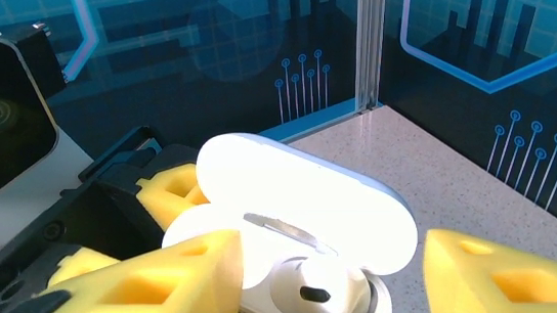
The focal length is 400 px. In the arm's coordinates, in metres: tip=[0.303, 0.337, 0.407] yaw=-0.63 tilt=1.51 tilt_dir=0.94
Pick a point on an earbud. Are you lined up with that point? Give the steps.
Earbud: pixel (310, 293)
Going straight down, the gripper lands at: (332, 269)
Error right in the picture: about -0.005 m
Error up in the picture: about -0.001 m
Picture right, in the arm's axes = (cos(yaw), sin(yaw)) = (cos(-0.63), sin(-0.63)) = (0.808, -0.589)
Picture up, in the arm's axes = (-sin(yaw), cos(yaw)) = (0.589, 0.808)
Move = error right * picture right + error up * picture up = -0.005 * (0.808, -0.589) + (-0.001) * (0.589, 0.808) = (-0.005, 0.002) m
New position = tip + move = (0.303, 0.337) + (-0.005, 0.002) = (0.298, 0.339) m
Length of the move = sqrt((-0.005)^2 + 0.002^2) = 0.005 m
Lined up (within 0.02 m)? 0.005 < 0.02, so yes
